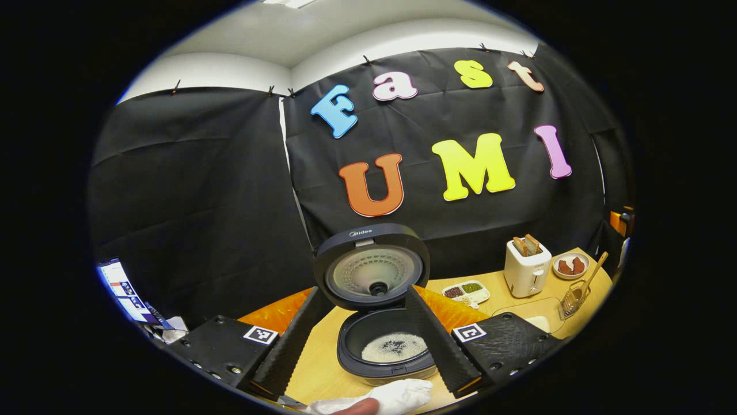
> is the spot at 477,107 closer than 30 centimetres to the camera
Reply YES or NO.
NO
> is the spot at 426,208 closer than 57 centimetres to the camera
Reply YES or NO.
NO
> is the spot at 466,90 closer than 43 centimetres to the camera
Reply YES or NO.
NO
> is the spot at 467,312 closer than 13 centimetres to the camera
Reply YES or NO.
YES
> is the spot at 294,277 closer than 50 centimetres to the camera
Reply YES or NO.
NO
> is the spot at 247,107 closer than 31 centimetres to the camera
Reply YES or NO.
NO
